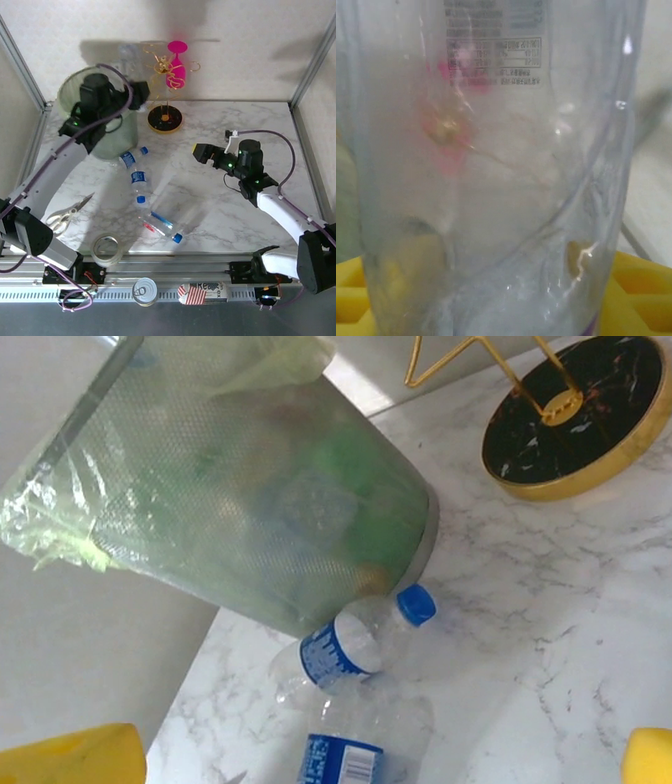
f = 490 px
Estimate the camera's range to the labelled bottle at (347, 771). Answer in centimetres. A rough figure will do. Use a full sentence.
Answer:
The range from the camera to the labelled bottle at (347, 771) is 32 cm.
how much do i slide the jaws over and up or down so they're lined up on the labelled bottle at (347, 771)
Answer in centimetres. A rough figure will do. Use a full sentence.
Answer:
Aiming the tool tip at the labelled bottle at (347, 771) without moving forward requires 3 cm left and 19 cm down.
